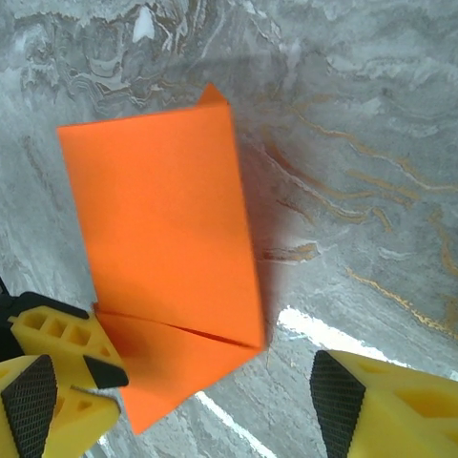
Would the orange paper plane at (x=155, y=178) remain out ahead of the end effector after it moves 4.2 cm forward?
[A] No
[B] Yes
[B]
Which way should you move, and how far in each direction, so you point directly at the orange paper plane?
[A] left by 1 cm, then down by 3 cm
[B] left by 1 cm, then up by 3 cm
[B]
